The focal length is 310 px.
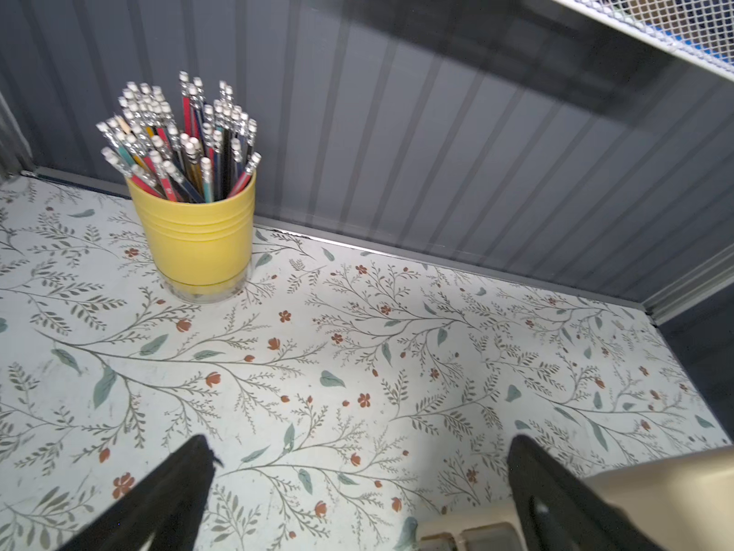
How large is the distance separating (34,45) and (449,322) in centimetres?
60.6

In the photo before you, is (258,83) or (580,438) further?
(580,438)

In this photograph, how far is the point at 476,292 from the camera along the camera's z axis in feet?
1.76

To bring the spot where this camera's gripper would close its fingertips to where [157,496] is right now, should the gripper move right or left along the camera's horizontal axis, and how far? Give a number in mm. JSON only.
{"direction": "left", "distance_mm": 46}

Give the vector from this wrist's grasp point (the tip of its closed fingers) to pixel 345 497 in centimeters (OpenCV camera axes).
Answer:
(-1.9, 15.4, 20.8)

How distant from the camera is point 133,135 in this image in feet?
0.84

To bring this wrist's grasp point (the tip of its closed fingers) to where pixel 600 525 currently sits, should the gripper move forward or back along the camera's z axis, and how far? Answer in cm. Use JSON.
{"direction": "back", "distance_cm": 3.2}

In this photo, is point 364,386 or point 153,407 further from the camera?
point 364,386

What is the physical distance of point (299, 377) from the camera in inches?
14.15

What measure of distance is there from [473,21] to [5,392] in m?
0.57

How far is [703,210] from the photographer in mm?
508

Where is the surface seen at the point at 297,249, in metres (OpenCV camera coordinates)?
(-0.108, -0.038, 0.479)

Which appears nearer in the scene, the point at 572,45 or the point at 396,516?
the point at 396,516

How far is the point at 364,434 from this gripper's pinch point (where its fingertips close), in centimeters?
27.4

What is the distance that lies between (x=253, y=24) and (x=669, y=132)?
53.2cm

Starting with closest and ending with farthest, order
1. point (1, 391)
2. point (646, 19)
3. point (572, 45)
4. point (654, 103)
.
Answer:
point (646, 19) → point (1, 391) → point (572, 45) → point (654, 103)

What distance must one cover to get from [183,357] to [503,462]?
387 millimetres

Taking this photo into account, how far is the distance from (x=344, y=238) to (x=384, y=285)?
0.11 meters

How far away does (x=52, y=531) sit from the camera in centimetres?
23.1

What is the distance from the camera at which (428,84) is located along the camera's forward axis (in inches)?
14.66

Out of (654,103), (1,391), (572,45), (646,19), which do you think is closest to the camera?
(646,19)

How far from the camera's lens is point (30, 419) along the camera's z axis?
0.873 feet

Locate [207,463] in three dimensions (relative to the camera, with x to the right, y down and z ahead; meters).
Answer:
(-0.048, 0.053, 0.092)

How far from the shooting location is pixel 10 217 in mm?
369

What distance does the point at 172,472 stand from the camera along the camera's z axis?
0.248 feet

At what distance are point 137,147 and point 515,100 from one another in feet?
1.35

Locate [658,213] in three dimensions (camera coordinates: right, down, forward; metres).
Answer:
(0.469, -0.094, 0.510)
